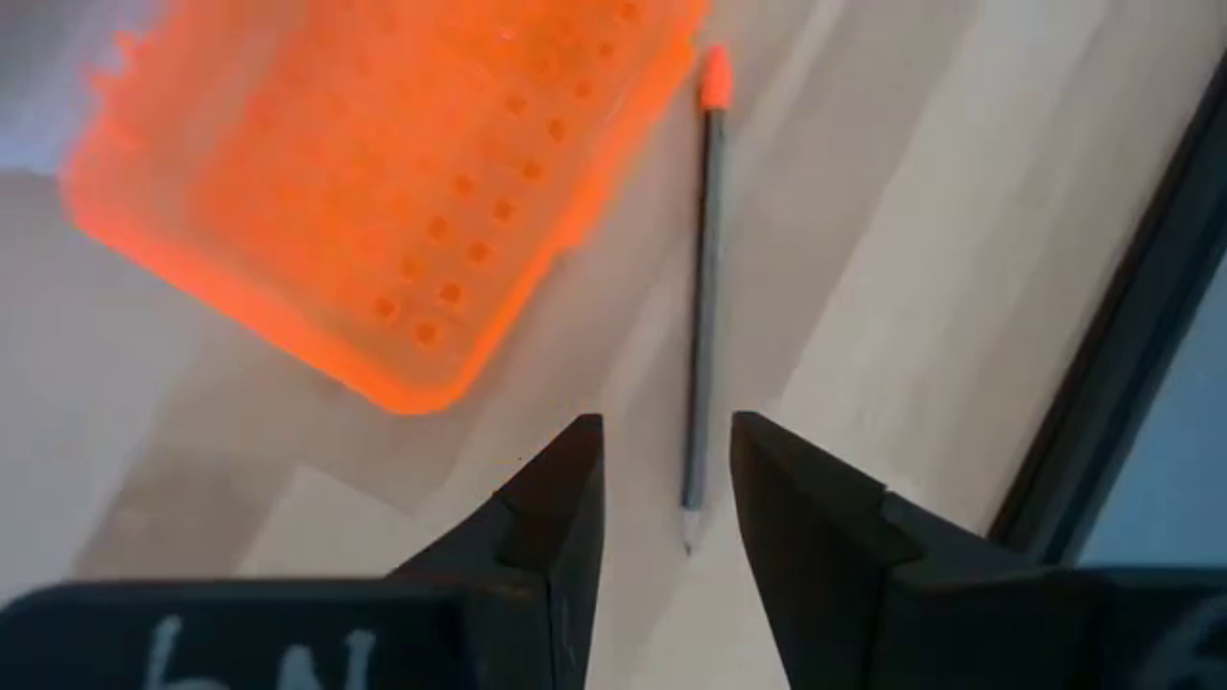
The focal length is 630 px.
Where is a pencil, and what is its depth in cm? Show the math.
Pixel: (702, 290)
Edge pixels: (695, 543), (716, 47)
Size in the image = √((716 − 695)² + (543 − 47)²) = 496 px
True size ≈ 18.2 cm
Distance from the camera = focal length × true size / size in the image = 630 × 18.2 / 496 = 23.1 cm
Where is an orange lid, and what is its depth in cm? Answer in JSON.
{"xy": [384, 173], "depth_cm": 21.5}
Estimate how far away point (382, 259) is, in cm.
21.4
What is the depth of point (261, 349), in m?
0.21
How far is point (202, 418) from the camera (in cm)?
21.2
